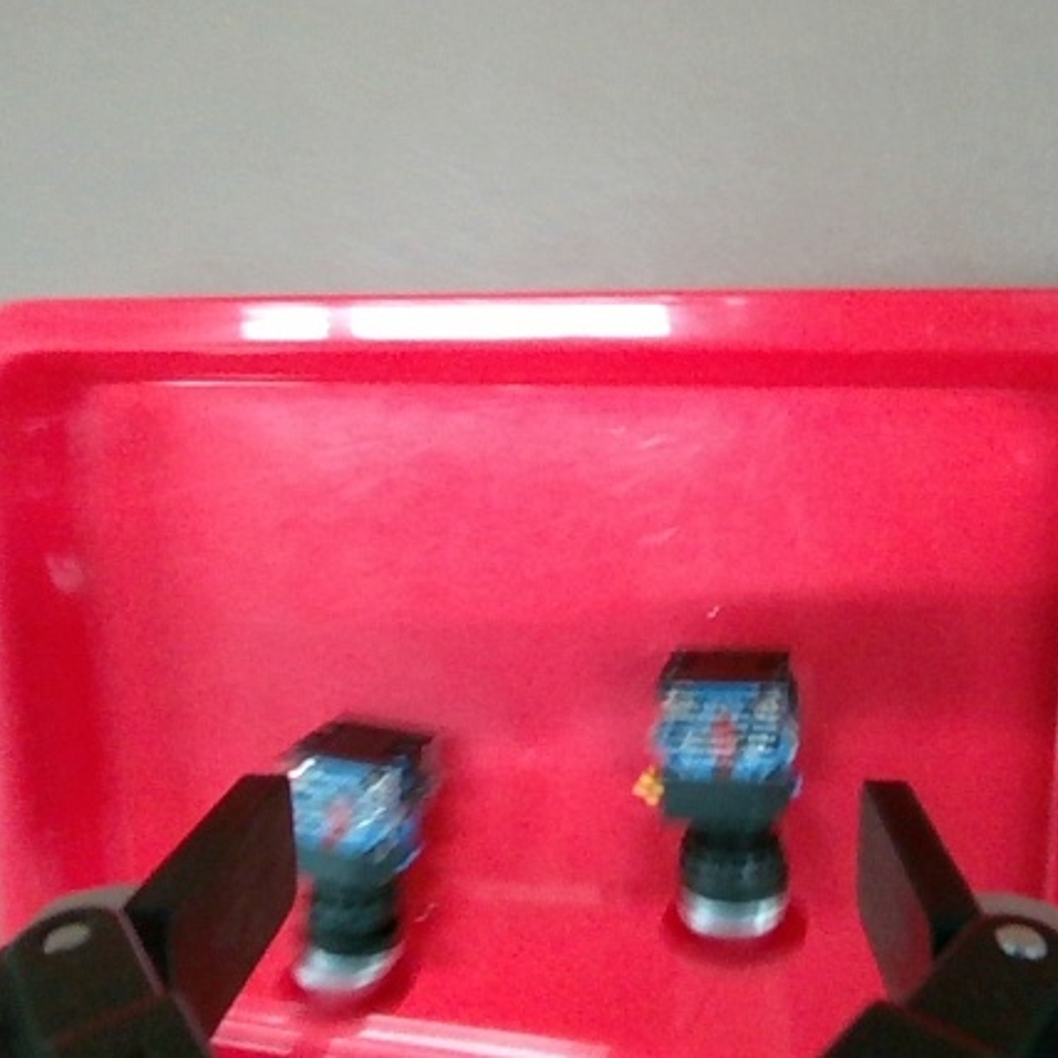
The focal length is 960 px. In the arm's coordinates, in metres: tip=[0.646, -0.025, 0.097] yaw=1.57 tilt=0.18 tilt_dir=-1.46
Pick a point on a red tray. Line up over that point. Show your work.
Red tray: pixel (236, 524)
Going straight down, the gripper lands at: (655, 682)
Error right in the picture ≈ -0.130 m
Error up in the picture ≈ 0.037 m
Picture right, in the arm's axes = (cos(yaw), sin(yaw)) = (cos(1.57), sin(1.57)) = (0.001, 1.000)
Picture up, in the arm's axes = (-sin(yaw), cos(yaw)) = (-1.000, 0.001)
Move = error right · picture right + error up · picture up = -0.130 · (0.001, 1.000) + 0.037 · (-1.000, 0.001) = (-0.037, -0.130) m
New position = tip + move = (0.646, -0.025) + (-0.037, -0.130) = (0.609, -0.155) m
Length of the move = √((-0.037)² + (-0.130)²) = 0.135 m
Lined up already (within 0.02 m)? 0.135 ≥ 0.02, so no
